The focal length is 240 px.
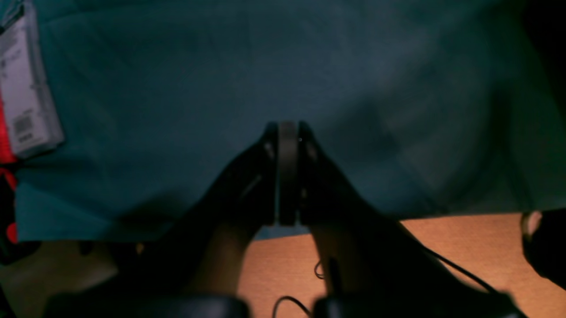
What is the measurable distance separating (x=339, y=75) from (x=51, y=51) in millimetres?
245

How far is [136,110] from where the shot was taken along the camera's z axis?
0.196 meters

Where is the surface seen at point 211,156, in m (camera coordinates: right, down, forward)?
(-0.060, -0.004, 0.190)

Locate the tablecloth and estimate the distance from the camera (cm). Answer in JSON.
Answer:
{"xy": [177, 88], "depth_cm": 19.0}

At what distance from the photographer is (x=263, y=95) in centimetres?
18.1

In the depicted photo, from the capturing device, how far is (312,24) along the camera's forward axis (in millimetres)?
173

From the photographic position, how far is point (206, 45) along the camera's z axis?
0.185m

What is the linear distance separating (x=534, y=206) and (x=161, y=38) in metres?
0.299

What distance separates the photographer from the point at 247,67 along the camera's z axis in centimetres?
18.2

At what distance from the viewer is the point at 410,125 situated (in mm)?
169

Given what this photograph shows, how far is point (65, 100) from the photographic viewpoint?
203 millimetres

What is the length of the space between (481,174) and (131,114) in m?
0.269

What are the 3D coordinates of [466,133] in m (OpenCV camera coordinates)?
(0.123, -0.019, 0.164)

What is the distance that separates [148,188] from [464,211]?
242 mm

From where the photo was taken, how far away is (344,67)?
17.2cm
